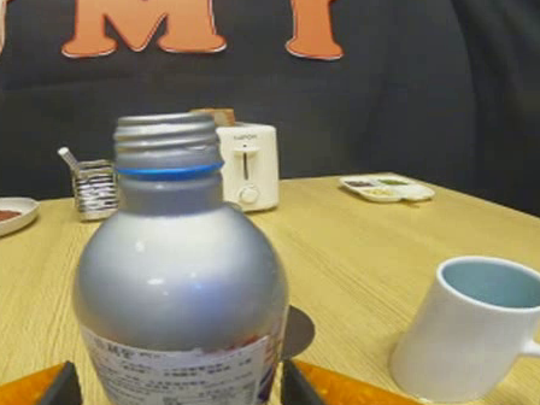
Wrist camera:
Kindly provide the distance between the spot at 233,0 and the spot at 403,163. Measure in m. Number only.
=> 0.557
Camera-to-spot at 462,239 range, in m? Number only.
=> 0.450
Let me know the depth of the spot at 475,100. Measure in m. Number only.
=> 0.952
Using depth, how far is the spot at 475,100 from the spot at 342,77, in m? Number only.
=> 0.436
